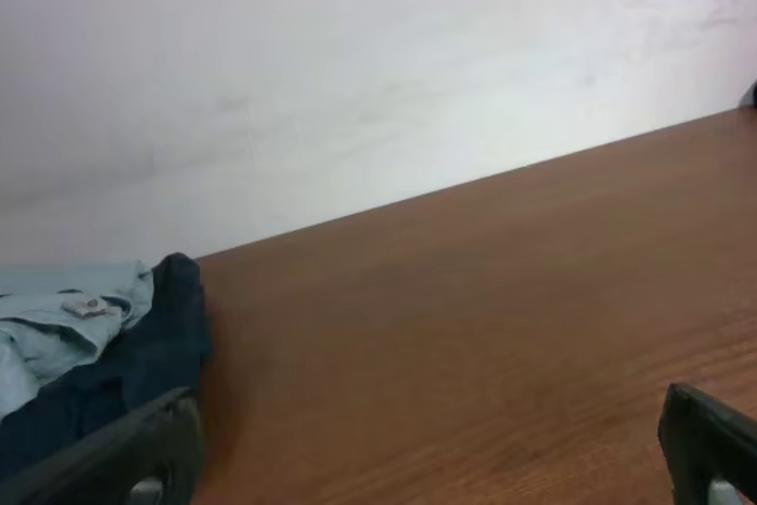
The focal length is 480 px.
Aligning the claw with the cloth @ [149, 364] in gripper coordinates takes 17.3cm left and 12.0cm down.
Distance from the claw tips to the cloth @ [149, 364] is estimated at 26.0cm.
